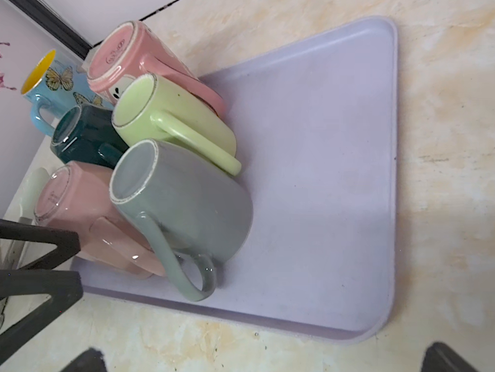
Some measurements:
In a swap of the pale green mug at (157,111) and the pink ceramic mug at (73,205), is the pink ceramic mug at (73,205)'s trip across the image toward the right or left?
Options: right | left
right
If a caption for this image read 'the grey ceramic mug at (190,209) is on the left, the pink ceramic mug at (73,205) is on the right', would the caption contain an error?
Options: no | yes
yes
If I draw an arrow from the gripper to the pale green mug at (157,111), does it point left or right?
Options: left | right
left
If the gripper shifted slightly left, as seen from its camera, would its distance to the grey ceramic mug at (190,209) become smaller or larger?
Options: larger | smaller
smaller
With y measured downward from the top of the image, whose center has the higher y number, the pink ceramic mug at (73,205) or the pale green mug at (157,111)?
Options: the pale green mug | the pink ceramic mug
the pink ceramic mug
